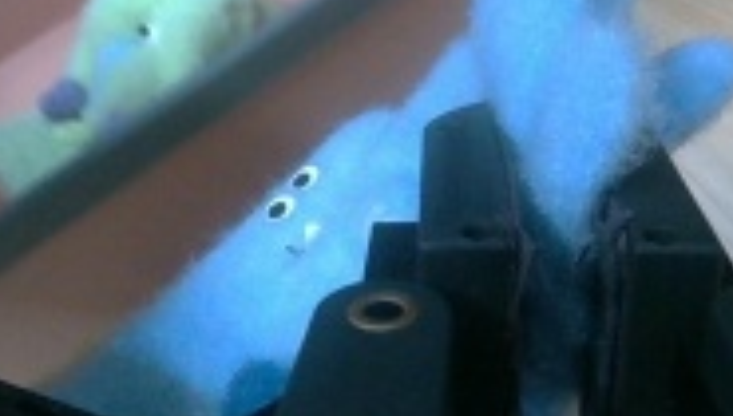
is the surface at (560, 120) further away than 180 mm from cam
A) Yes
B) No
B
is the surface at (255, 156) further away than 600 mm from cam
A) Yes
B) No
B
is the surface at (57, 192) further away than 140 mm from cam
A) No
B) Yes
B
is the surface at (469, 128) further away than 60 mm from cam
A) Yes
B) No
A
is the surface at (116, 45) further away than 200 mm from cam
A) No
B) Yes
B
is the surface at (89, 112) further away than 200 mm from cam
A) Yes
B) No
A
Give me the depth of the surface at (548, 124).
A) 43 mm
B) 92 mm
B
